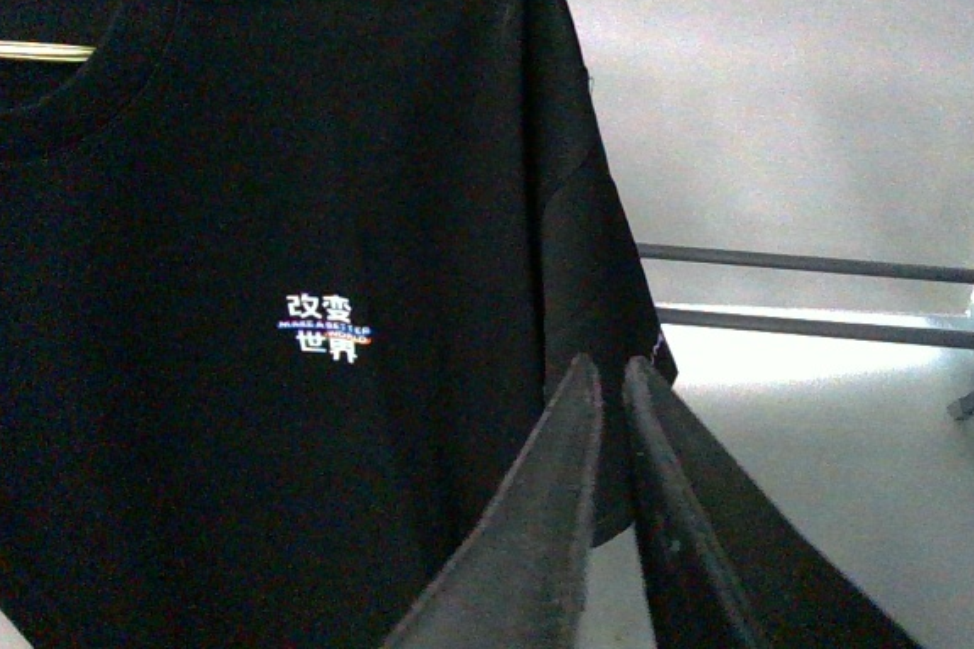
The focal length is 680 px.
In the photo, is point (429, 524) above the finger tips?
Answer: No.
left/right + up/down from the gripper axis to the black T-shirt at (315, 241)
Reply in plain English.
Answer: The sideways and vertical offset from the gripper's axis to the black T-shirt at (315, 241) is 0.113 meters to the left and 0.085 meters down.
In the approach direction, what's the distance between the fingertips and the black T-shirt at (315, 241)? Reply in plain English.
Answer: Ignoring sideways offset, the black T-shirt at (315, 241) is ahead of the fingertips along the tool axis by 0.193 meters.
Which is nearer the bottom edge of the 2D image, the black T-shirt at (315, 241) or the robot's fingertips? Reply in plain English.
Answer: The robot's fingertips are closer to the bottom edge than the black T-shirt at (315, 241).
